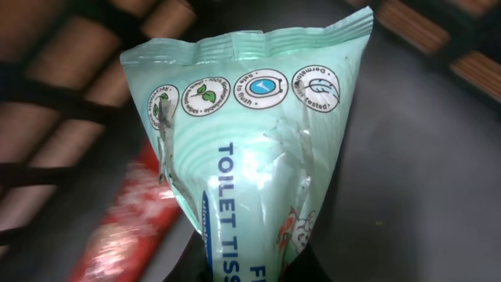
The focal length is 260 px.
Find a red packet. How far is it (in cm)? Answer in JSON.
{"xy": [139, 218], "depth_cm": 12.1}
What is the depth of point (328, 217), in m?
0.121
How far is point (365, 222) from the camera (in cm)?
11.9
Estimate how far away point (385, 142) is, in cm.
12.1
